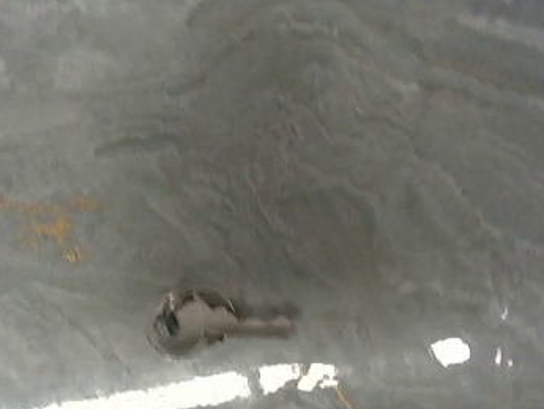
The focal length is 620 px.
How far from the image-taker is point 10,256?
12.6 centimetres

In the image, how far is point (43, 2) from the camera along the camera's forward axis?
0.385 ft

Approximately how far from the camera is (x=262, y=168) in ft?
0.408

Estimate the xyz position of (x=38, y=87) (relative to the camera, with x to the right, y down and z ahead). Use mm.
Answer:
(-46, -23, 120)

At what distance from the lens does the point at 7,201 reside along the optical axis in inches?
4.88

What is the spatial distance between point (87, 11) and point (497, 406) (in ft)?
0.389

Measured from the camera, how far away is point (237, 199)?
12.5cm

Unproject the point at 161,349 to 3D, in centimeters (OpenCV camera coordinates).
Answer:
(-2.4, 3.1, 13.1)

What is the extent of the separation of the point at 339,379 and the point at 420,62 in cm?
6.8

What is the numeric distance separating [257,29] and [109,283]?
0.197 feet

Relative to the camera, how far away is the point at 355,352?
0.132 meters

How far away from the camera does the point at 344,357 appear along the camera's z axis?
132mm

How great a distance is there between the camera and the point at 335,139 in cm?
12.4

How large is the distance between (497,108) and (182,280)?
72 millimetres

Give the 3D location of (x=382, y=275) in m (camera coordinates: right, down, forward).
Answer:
(0.023, 0.015, 0.129)

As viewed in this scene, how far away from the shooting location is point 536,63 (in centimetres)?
12.3

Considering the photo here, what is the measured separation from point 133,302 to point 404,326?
2.27 inches

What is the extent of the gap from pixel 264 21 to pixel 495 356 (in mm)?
85
